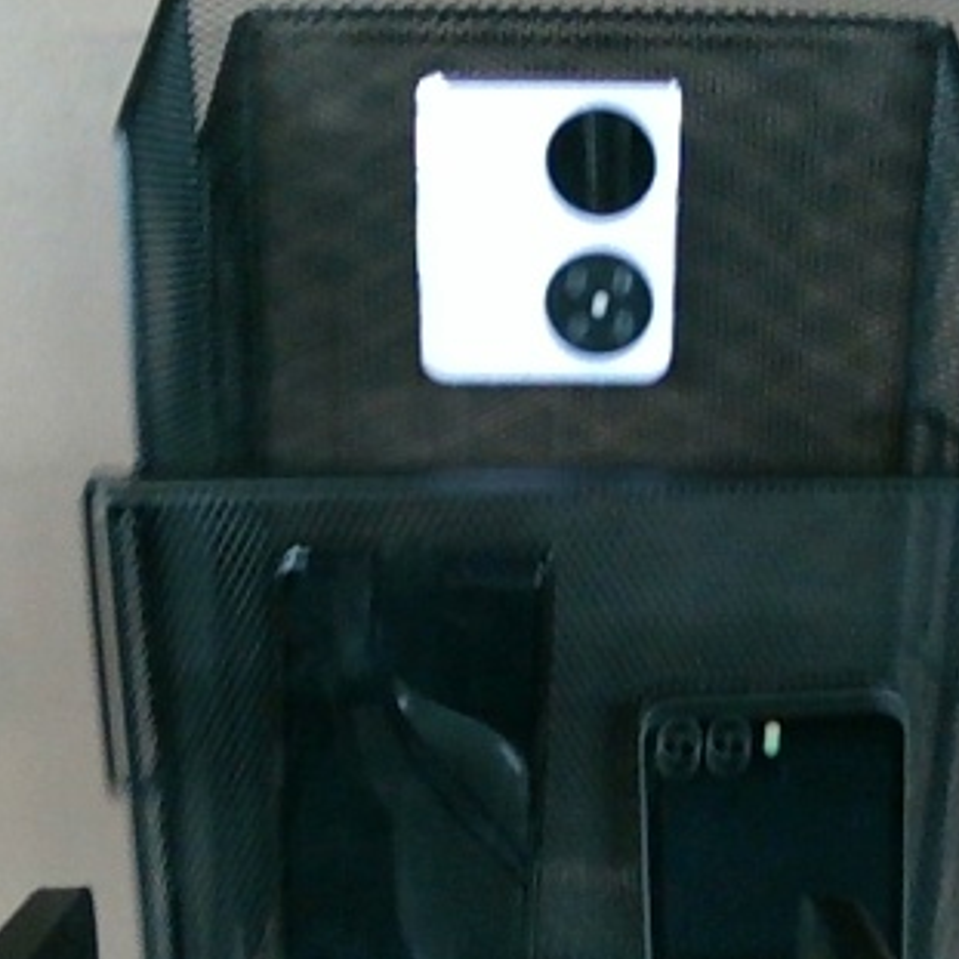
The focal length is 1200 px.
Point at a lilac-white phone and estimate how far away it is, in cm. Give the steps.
Position in the image: (547, 223)
Endpoints: (547, 81), (547, 383)
Span in pixels = 383 − 81 = 302 px
Actual span ≈ 8.5 cm
Distance from the camera = focal length × actual span ÷ span in pixels = 1200 × 8.5 ÷ 302 = 33.8 cm
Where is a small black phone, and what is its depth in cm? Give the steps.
Position in the image: (775, 827)
Endpoints: (645, 838), (901, 824)
Span in pixels = √((901 − 645)² + (838 − 824)²) = 256 px
Actual span ≈ 7.0 cm
Distance from the camera = focal length × actual span ÷ span in pixels = 1200 × 7.0 ÷ 256 = 32.8 cm
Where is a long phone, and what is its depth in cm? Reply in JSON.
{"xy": [411, 812], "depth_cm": 33.1}
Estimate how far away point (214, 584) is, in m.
0.32
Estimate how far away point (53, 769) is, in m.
0.46
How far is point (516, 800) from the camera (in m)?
0.33
